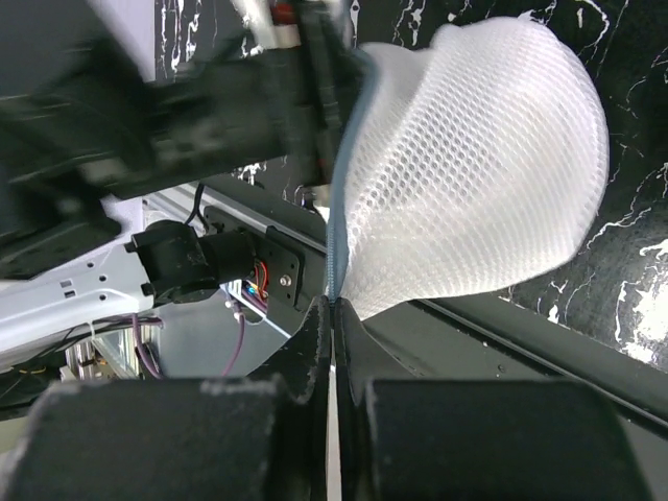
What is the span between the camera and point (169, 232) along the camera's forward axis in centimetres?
43.5

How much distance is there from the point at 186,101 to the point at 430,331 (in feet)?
0.92

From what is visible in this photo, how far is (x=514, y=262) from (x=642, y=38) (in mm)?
177

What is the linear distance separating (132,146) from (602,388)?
34.1 centimetres

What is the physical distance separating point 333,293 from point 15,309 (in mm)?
348

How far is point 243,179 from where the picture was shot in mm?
522

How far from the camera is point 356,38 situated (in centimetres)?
36.7

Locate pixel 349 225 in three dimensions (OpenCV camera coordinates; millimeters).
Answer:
(4, -10, 148)

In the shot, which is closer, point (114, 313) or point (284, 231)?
point (114, 313)

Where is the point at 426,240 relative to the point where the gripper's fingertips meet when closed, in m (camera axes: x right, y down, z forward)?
(0.036, -0.025, 0.012)

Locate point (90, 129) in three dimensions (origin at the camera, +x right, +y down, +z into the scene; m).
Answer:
(-0.102, -0.051, 0.166)

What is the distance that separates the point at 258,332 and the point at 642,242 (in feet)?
1.46

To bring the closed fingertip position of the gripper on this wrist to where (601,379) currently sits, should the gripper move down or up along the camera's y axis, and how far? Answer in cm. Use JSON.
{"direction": "down", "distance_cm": 7.1}

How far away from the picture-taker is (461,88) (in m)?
0.18

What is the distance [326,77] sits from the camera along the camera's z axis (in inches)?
7.10

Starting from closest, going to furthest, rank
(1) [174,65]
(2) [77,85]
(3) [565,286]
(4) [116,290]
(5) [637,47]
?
(2) [77,85], (5) [637,47], (3) [565,286], (4) [116,290], (1) [174,65]

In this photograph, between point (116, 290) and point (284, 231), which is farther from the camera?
point (284, 231)

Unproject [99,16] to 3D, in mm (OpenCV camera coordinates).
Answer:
(-84, -85, 143)

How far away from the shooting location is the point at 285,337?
0.52m

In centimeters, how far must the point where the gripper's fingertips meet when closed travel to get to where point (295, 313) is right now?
35.5

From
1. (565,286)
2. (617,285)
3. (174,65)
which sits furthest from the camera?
(174,65)

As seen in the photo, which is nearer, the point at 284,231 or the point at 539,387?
the point at 539,387

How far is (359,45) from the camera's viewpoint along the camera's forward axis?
0.37 m

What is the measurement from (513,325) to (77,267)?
393 millimetres

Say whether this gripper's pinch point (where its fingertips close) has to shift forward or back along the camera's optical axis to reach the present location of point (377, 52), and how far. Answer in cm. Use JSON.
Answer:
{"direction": "forward", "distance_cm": 2.7}

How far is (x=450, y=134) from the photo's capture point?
170mm

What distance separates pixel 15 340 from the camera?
1.160 feet
